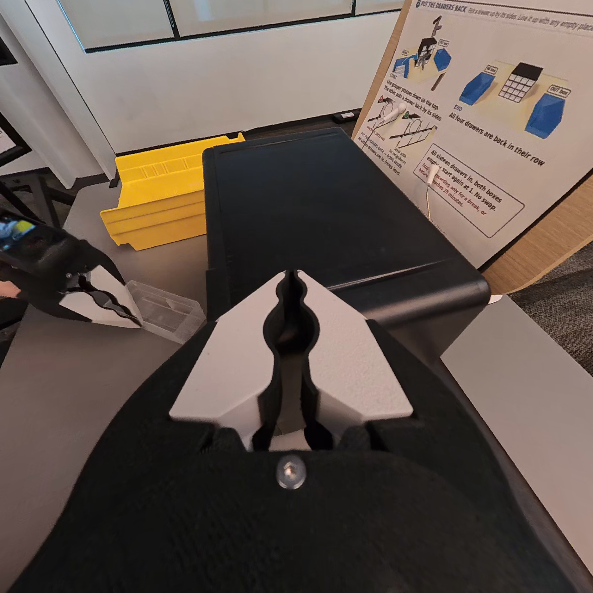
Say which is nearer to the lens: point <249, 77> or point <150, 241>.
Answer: point <150, 241>
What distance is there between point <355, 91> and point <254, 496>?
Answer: 3.445 m
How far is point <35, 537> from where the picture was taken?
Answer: 0.254 m
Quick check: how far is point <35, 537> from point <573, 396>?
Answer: 0.599 m
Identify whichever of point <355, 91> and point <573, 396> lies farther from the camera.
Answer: point <355, 91>
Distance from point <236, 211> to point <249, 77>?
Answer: 2.885 m
